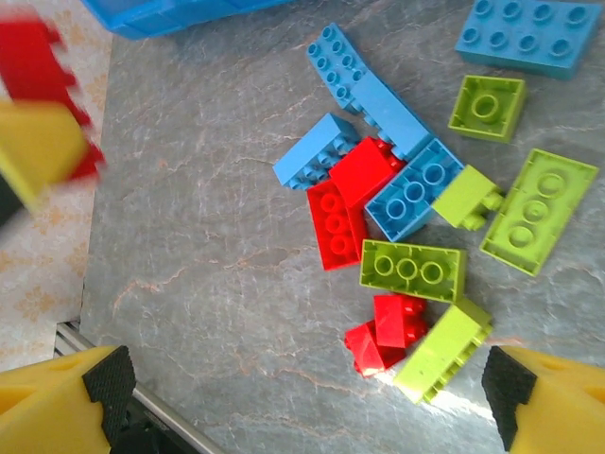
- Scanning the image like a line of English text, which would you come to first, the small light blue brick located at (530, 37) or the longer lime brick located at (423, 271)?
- The longer lime brick
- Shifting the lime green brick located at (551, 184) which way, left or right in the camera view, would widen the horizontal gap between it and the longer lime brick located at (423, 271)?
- Right
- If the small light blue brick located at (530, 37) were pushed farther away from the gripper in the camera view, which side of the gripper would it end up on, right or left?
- Right
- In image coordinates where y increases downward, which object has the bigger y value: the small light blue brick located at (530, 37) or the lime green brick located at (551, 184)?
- The lime green brick
